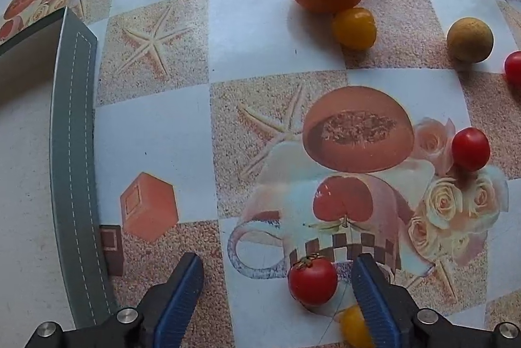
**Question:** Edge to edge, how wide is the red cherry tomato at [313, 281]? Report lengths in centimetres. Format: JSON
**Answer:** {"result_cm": 2.0}

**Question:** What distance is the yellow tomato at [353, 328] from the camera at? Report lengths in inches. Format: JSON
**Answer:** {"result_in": 4.2}

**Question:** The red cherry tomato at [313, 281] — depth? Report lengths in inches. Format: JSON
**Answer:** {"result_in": 4.3}

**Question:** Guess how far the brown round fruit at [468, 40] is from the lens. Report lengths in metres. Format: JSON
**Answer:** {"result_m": 0.111}

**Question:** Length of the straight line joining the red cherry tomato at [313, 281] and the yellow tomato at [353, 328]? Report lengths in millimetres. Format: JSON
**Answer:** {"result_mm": 28}

